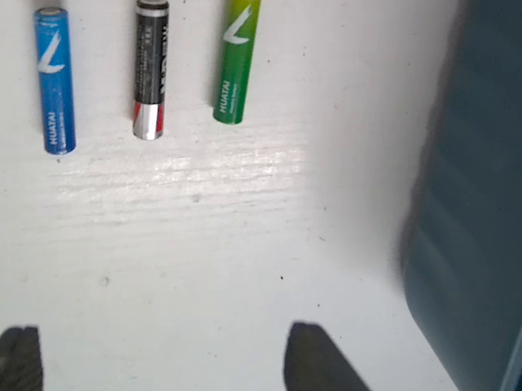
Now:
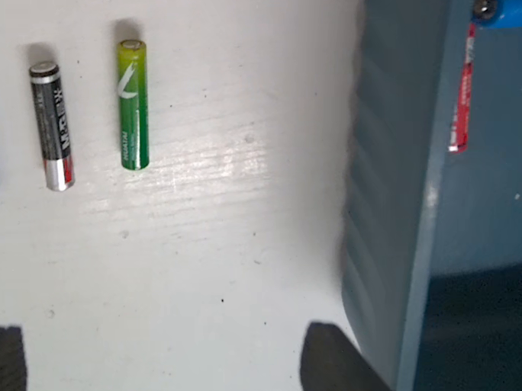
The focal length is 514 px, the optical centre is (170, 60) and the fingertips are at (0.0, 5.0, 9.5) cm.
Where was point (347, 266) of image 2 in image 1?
[419, 247]
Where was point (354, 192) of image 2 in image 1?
[441, 168]
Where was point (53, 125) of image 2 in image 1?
[155, 65]
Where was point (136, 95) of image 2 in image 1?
[246, 42]
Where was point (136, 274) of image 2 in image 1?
[201, 243]
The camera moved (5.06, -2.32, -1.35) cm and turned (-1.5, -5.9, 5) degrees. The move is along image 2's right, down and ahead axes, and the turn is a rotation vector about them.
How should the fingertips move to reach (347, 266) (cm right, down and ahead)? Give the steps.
Same point in image 1: (419, 247)
Lens distortion: small
Without the rotation = (419, 247) rotated by (1.5, 5.9, -5) degrees = (501, 217)
Shift in x = 501 - 347 = 154 px
Pixels from centre = 501 - 170 = 331 px
Depth = (focal length · move right - pixels from centre · move ahead) / shift = (514 · 5.06 - 331 · (-1.35)) / 154 = (2600.84 - (-446.85)) / 154 = 3047.69 / 154 = 19.8 cm
Right of the camera ≈ 6.8 cm
Down from the camera ≈ 7.4 cm
From the fingertips = (right, down, depth) - fingertips = (6.8, 7.4, 19.8) - (0.0, 5.0, 9.5) = (6.8, 2.4, 10.3) cm
Would the fingertips close on that exact spot? no
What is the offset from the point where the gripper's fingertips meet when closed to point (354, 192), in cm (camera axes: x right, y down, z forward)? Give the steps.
Same point in image 1: (441, 168)
Lens distortion: small
Without the rotation = (441, 168) rotated by (1.5, 5.9, -5) degrees = (520, 133)
Shift in x = 520 - 354 = 166 px
Pixels from centre = 520 - 170 = 350 px
Depth = (focal length · move right - pixels from centre · move ahead) / shift = (514 · 5.06 - 350 · (-1.35)) / 166 = (2600.84 - (-472.5)) / 166 = 3073.34 / 166 = 18.5 cm
Right of the camera ≈ 6.6 cm
Down from the camera ≈ 4.5 cm
From the fingertips = (right, down, depth) - fingertips = (6.6, 4.5, 18.5) - (0.0, 5.0, 9.5) = (6.6, -0.5, 9.0) cm
Would the fingertips close on that exact spot? no
